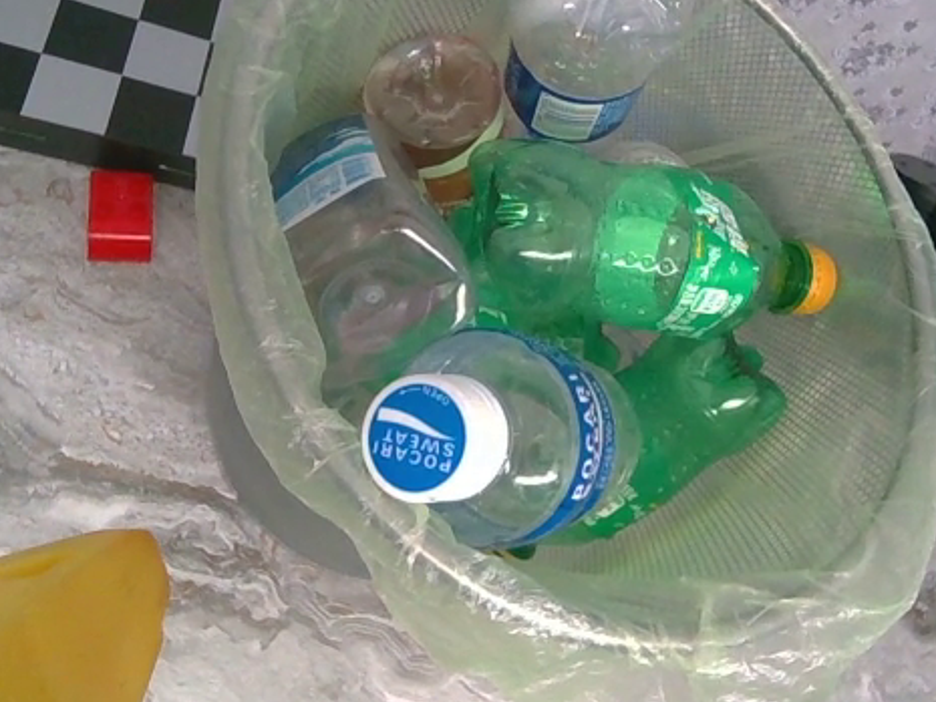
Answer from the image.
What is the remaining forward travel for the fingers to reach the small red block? The approach depth from the fingertips to the small red block is about 0.343 m.
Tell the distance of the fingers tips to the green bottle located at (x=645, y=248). The green bottle located at (x=645, y=248) is located 0.187 m from the end effector's fingertips.
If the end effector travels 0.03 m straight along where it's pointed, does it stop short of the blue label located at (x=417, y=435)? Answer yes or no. Yes
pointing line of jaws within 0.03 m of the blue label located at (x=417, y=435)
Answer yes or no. No
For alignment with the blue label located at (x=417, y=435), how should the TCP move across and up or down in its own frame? The sideways and vertical offset from the gripper's axis to the blue label located at (x=417, y=435) is 0.032 m to the left and 0.041 m down.
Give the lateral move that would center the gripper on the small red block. The off-center distance of the small red block from the gripper centerline is 0.242 m to the left.
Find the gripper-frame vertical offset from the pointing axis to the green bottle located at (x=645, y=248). The up/down move of the end effector in its own frame that lines it up with the green bottle located at (x=645, y=248) is 0.037 m down.
